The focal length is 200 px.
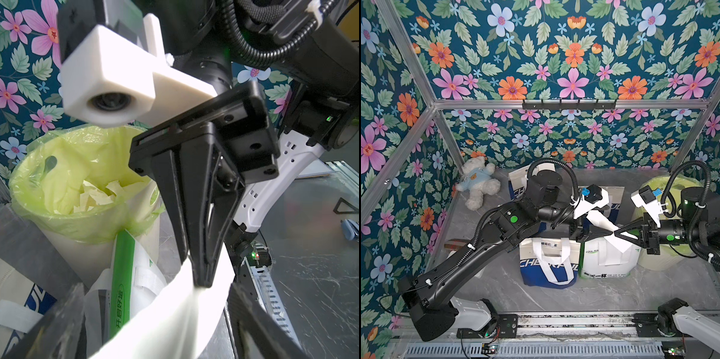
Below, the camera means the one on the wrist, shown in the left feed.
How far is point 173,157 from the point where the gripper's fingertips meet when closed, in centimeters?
7.6

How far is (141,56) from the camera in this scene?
0.301 feet

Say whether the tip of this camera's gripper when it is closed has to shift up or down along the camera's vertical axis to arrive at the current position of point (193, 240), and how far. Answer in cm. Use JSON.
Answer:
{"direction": "up", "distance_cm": 1.8}

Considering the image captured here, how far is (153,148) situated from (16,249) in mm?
653

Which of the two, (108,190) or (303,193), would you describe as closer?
(108,190)

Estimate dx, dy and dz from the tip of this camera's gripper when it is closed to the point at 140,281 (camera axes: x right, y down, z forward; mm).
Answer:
(-46, 82, 181)

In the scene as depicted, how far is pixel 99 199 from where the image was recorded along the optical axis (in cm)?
47.9

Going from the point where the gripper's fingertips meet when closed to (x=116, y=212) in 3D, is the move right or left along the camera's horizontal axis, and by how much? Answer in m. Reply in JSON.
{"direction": "left", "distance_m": 0.082}

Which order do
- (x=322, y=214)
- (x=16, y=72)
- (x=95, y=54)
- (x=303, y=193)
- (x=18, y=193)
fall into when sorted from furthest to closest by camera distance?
(x=303, y=193) → (x=322, y=214) → (x=16, y=72) → (x=18, y=193) → (x=95, y=54)

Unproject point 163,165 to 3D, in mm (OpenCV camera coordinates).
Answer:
(-12, -9, 135)

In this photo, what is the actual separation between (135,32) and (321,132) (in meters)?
0.355

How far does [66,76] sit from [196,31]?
12.9cm

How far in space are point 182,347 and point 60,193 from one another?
432 millimetres

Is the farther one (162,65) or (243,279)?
(243,279)

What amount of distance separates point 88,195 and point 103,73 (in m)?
0.449

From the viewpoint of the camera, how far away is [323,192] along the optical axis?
74.5 cm

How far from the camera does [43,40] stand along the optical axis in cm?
46.3

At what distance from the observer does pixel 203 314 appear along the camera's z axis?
10.9 cm

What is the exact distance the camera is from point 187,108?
145 mm

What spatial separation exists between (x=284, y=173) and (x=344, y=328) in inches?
13.25

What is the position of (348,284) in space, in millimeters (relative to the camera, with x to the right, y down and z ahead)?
(393, 233, 515)

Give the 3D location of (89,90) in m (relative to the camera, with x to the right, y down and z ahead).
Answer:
(-0.036, -0.034, 0.077)

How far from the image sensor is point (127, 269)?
26.5cm

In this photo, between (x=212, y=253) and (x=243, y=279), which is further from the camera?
(x=243, y=279)

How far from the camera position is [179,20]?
15.8 centimetres

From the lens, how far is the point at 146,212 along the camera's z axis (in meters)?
0.327

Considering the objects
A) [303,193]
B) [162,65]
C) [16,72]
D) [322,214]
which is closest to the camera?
[162,65]
